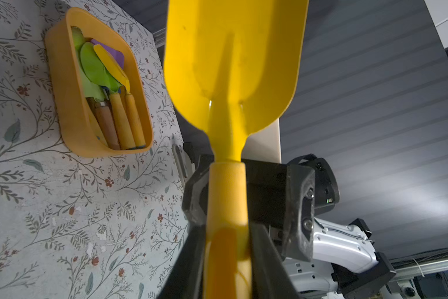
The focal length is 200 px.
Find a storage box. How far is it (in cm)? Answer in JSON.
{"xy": [82, 142], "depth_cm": 28.5}
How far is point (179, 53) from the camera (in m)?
0.105
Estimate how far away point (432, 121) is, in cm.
61.9
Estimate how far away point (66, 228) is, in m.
0.265
